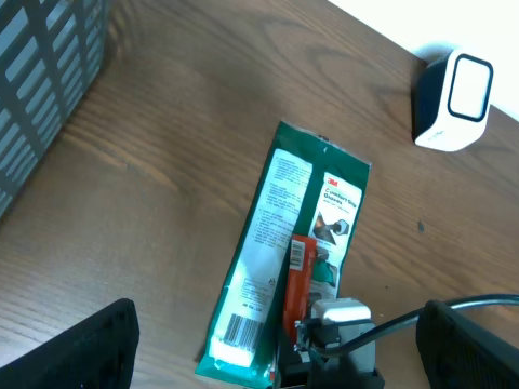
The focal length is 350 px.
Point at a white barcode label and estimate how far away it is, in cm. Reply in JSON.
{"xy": [244, 329], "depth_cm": 36.7}
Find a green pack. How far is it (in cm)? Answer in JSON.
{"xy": [314, 178], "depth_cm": 43.5}
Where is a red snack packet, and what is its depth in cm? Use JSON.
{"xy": [302, 252], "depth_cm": 39.9}
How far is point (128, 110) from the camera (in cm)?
37.8
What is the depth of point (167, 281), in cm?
36.0
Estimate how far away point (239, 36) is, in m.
0.446
